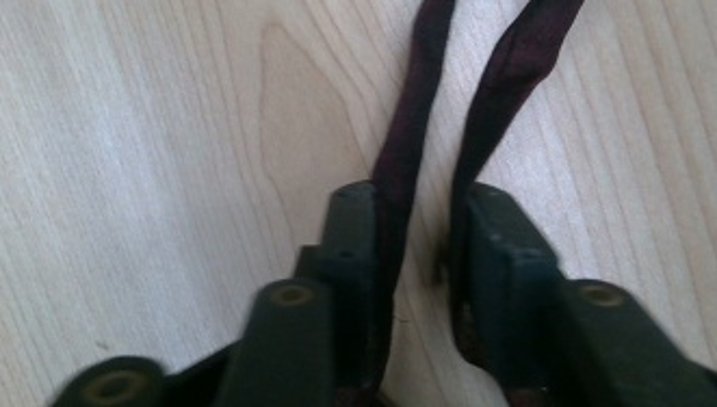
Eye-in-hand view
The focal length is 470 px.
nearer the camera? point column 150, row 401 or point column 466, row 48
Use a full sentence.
In this photo, of point column 150, row 401 and point column 466, row 48, the one closer to the camera is point column 150, row 401.
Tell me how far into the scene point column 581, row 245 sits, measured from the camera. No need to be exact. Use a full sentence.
The range from the camera to point column 581, row 245 is 0.11 m.
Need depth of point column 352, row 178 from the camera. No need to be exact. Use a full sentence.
The estimated depth of point column 352, row 178 from the camera is 0.11 m.
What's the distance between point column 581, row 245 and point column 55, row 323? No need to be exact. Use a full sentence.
The distance from point column 581, row 245 to point column 55, row 323 is 0.12 m.
